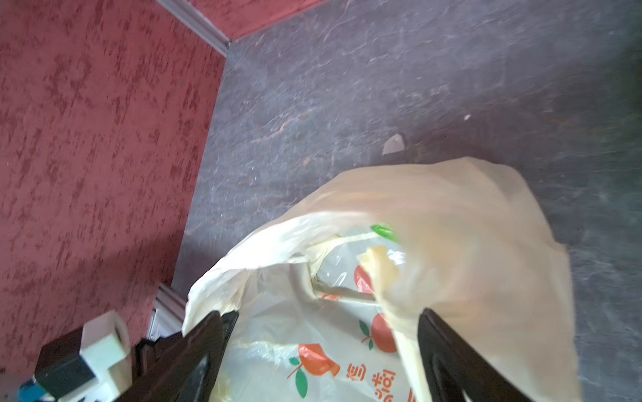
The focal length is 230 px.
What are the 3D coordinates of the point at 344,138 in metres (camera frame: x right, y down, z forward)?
(0.051, -0.097, 0.414)

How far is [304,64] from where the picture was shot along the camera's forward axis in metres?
0.51

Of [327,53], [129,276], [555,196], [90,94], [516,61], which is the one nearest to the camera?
[555,196]

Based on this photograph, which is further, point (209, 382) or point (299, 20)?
point (299, 20)

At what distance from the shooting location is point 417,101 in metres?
0.35

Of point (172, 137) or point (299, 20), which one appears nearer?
point (299, 20)

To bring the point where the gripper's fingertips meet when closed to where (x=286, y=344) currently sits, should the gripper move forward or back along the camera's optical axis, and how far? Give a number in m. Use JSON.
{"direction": "forward", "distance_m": 0.192}

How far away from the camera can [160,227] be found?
0.66 metres

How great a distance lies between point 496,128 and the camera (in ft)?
0.95

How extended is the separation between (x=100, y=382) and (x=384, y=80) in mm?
483

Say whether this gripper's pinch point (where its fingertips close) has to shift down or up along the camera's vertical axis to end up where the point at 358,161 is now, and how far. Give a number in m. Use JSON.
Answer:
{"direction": "up", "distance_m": 0.105}

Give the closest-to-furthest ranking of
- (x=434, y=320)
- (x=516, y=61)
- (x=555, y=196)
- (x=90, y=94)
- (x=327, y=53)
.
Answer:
(x=434, y=320)
(x=555, y=196)
(x=516, y=61)
(x=327, y=53)
(x=90, y=94)

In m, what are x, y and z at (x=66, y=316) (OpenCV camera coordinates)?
(-0.579, 0.261, 0.517)

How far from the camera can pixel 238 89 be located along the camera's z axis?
63.4 centimetres

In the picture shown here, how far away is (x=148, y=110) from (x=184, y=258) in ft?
1.28

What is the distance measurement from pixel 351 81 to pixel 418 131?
0.544 feet

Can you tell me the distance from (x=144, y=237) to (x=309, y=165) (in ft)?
1.73

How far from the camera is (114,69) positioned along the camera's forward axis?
0.54m

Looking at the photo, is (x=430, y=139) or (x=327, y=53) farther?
(x=327, y=53)

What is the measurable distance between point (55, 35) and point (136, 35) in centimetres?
15.1

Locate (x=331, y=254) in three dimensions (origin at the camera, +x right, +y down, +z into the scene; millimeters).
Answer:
(24, 94, 383)

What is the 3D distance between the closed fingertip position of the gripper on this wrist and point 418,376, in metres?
0.08

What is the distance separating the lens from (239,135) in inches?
23.36

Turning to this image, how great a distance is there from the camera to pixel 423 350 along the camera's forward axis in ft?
0.29

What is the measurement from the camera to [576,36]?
0.26 m

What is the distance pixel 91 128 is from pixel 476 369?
2.465 ft

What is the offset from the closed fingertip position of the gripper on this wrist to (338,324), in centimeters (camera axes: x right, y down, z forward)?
(3.2, 12.2, 22.8)
